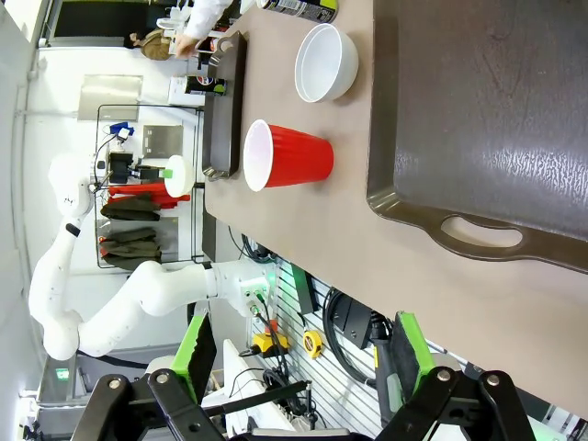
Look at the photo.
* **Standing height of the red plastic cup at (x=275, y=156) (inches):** 4.2
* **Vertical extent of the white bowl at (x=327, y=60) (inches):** 1.9
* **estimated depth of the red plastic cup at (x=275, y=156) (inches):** 16.0
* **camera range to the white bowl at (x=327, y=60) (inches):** 17.9
